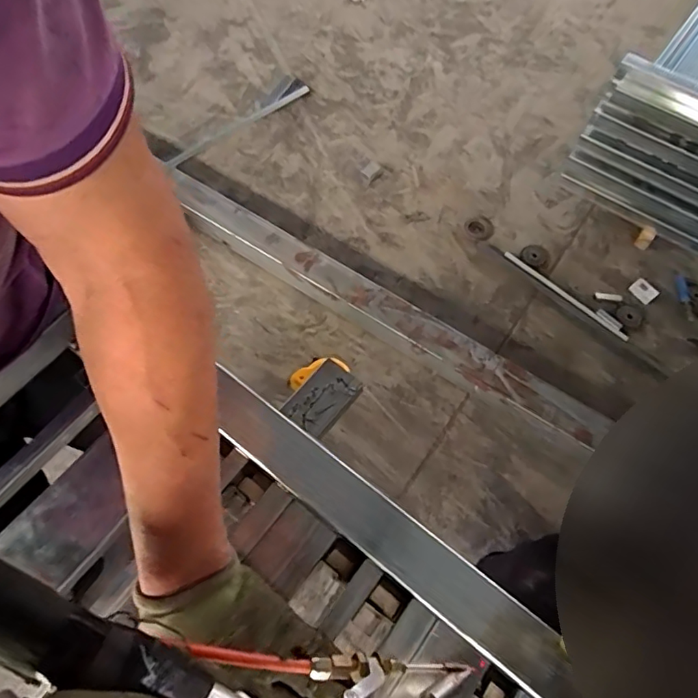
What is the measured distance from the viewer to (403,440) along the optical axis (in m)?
1.384

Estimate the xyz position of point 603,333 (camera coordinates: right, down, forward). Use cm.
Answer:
(73.5, -4.5, 148.3)

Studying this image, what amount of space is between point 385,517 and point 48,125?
0.377m

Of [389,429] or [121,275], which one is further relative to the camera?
[389,429]

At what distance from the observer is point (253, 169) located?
181.6 cm

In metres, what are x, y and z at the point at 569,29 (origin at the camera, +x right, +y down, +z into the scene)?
(0.870, -1.258, 2.022)

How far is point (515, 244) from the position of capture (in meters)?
1.639

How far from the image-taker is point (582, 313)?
1.519 meters

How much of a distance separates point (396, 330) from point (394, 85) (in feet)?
3.766

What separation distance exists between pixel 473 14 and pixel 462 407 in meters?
1.763

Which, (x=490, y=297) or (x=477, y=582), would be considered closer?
(x=477, y=582)

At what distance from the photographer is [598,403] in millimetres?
1330

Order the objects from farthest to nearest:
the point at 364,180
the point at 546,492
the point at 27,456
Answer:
1. the point at 364,180
2. the point at 546,492
3. the point at 27,456

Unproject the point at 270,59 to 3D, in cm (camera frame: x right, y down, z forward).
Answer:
(-30.1, -111.2, 196.9)

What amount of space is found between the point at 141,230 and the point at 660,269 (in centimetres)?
171.2

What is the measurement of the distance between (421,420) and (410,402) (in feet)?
0.205

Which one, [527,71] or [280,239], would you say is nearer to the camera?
[280,239]

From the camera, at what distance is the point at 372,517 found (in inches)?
17.97

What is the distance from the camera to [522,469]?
1.324m

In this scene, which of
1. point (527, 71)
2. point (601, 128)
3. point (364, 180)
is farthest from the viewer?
point (527, 71)

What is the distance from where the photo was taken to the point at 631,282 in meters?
1.573

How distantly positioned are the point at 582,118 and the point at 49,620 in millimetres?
2162

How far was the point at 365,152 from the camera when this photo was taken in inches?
72.69
